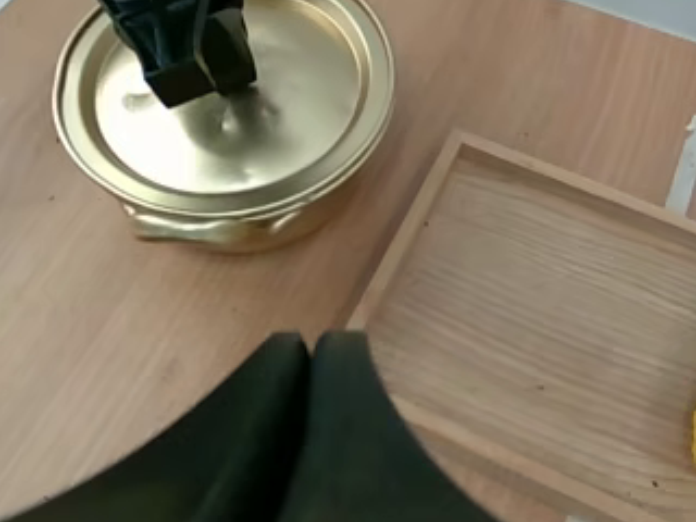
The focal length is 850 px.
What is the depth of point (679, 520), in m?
0.373
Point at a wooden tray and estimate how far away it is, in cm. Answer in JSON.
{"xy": [542, 307], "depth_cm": 43.1}
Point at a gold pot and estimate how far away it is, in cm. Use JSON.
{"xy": [238, 175], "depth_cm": 39.7}
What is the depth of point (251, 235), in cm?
38.1
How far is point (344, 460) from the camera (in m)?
0.080
